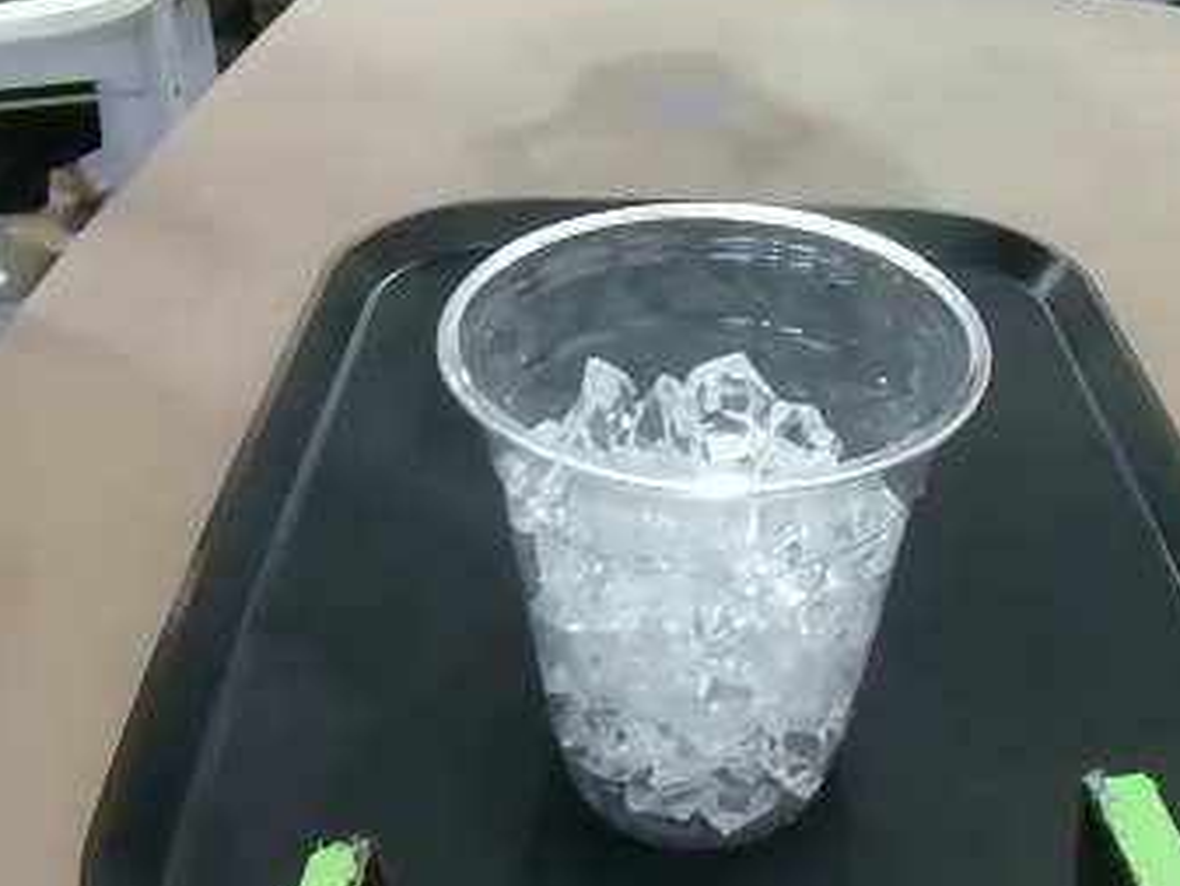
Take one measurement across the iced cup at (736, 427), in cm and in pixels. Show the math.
Actual size ~ 11.1 cm
Opposite edges: (668, 208), (836, 746)
Size in pixels = sqrt((836 - 668)**2 + (746 - 208)**2) = 564 px
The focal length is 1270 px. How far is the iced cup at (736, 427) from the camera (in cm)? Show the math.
Depth = focal length * actual size / size in pixels = 1270 * 11.1 / 564 = 25.0 cm
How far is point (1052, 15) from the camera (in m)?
0.741
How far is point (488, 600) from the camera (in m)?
0.309
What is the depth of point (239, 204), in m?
0.490
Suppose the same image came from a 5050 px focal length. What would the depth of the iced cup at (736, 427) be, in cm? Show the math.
Depth = focal length * actual size / size in pixels = 5050 * 11.1 / 564 = 99.4 cm
